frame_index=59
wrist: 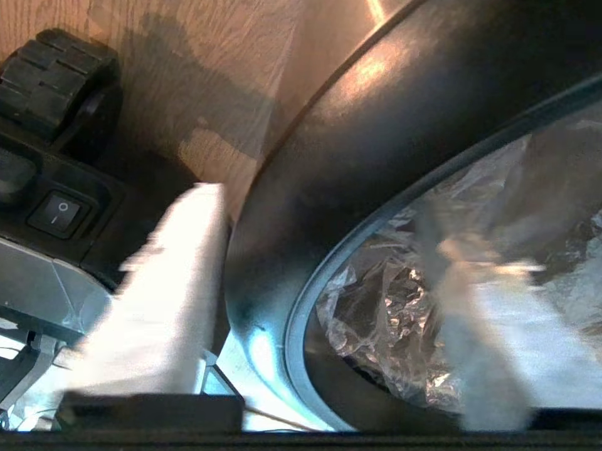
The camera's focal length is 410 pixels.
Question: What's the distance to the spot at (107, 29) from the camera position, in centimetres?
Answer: 38.0 cm.

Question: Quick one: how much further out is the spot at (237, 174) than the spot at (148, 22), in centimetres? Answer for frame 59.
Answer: 11.2 cm.

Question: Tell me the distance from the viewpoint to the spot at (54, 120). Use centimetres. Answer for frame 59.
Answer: 28.7 cm.

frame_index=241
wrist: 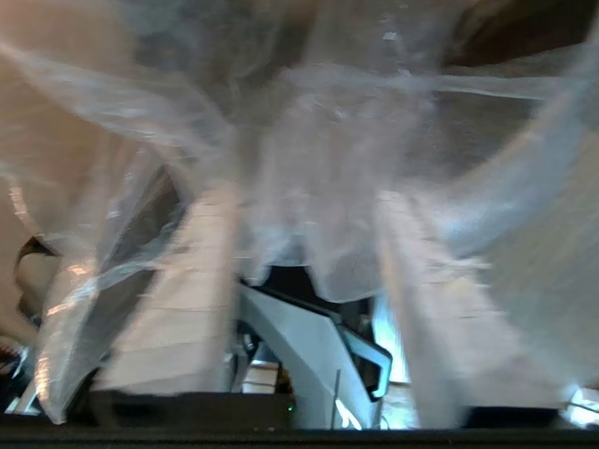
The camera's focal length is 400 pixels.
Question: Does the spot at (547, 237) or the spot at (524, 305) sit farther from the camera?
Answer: The spot at (524, 305).

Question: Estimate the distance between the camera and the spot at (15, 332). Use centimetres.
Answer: 121.5 cm.

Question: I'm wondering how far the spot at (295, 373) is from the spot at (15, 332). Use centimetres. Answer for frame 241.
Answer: 114.4 cm.

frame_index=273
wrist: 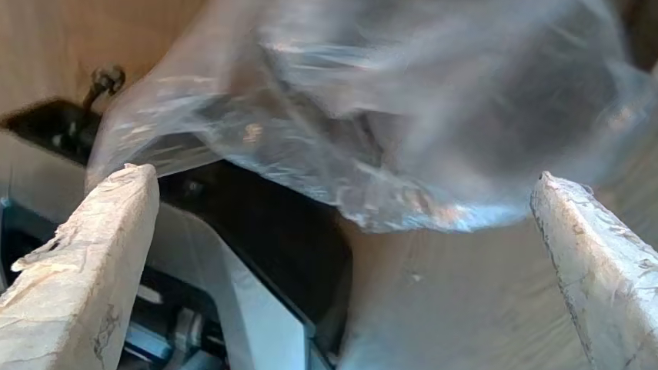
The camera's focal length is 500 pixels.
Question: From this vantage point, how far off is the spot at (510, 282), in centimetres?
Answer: 66.9 cm.

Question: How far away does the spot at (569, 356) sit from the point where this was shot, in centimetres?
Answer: 69.5 cm.

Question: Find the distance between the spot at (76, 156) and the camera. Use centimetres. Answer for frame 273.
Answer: 44.2 cm.

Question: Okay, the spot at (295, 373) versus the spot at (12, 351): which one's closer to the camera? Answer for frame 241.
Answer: The spot at (295, 373).

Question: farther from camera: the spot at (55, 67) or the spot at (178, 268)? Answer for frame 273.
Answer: The spot at (55, 67).

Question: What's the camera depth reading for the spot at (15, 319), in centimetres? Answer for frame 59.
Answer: 30.6 cm.

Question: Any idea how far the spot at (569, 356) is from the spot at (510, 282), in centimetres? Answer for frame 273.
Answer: 14.9 cm.

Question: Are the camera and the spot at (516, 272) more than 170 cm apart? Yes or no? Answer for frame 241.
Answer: No.

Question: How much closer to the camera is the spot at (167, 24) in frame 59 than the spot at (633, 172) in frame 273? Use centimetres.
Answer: 15.9 cm.

